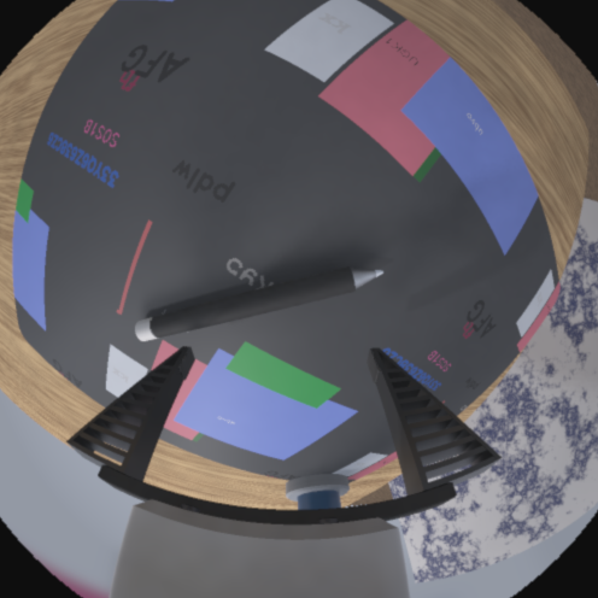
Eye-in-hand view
Tell me the distance from the viewpoint to the marker at pixel (256, 302). (Unit: mm) 108 mm.
Tell me how far into the scene the spot at (109, 336) sits, measured from the camera. (Unit: mm) 127 mm.
Compute the depth of the spot at (322, 252) in camera coordinates. (Unit: mm) 112 mm.
